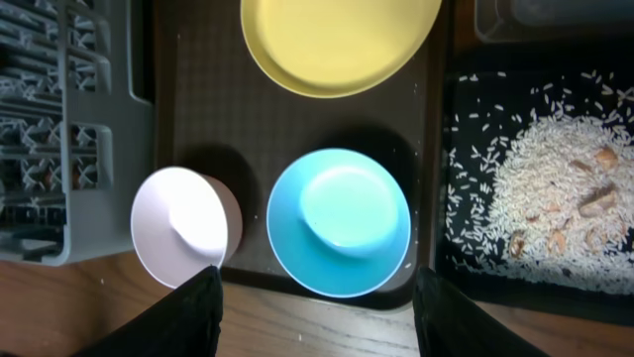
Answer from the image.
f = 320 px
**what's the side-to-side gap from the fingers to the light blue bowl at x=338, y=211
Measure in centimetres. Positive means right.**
2.1

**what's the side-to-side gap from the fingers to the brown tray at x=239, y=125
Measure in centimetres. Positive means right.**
-8.1

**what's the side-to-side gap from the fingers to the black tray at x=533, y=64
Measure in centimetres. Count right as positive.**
17.1

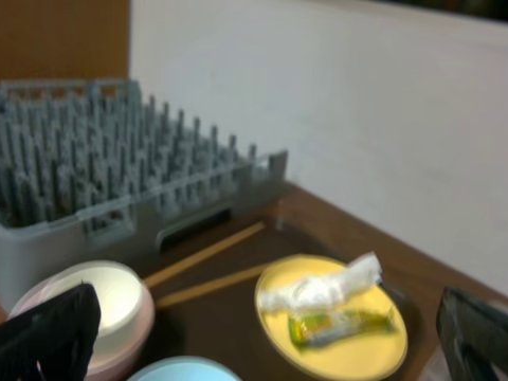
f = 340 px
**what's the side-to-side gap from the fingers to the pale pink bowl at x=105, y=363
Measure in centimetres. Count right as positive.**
-13.1

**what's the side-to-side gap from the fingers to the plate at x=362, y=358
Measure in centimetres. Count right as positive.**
10.9

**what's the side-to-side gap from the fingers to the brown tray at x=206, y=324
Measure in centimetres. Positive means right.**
-6.5

